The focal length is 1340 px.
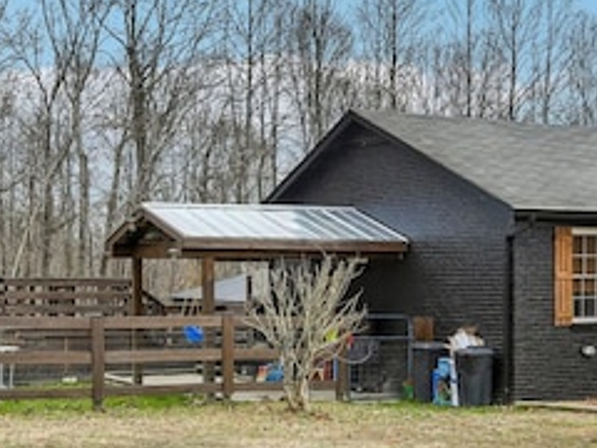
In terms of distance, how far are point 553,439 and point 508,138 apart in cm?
868

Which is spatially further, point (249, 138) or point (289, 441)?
point (249, 138)

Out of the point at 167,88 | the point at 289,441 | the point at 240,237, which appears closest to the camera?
the point at 289,441

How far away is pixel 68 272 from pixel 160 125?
499cm

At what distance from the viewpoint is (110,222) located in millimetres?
35091

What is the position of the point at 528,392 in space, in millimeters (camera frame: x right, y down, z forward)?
(3041, 2217, 17451)

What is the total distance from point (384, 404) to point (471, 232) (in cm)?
274

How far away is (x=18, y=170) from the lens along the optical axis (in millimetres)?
35297

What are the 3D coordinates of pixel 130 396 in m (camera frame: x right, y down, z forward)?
(-2.17, 2.24, 17.31)

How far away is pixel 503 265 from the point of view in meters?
17.6

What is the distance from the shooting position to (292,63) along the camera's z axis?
3847 cm

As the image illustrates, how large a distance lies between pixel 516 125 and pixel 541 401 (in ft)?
21.1

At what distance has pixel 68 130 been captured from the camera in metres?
34.1

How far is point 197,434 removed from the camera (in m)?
13.4

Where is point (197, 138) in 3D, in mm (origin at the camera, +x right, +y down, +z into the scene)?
(-2847, -2428, 38288)

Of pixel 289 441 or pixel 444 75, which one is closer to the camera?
pixel 289 441

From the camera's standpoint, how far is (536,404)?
56.4 ft

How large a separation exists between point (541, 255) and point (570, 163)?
3180 millimetres

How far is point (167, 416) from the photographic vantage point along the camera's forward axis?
49.4 ft

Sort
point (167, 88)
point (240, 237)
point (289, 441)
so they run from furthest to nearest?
point (167, 88) > point (240, 237) > point (289, 441)

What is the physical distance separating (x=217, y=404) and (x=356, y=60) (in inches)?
943

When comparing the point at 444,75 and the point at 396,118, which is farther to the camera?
the point at 444,75

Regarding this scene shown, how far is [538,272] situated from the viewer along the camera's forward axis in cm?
1759
